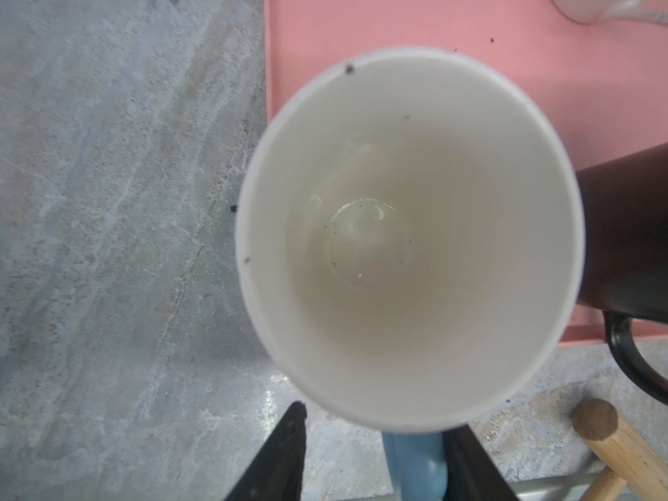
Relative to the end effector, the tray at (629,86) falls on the right.
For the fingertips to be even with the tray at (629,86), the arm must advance 0.151 meters.
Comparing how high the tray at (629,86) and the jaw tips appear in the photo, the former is higher.
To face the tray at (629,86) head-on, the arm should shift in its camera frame up.
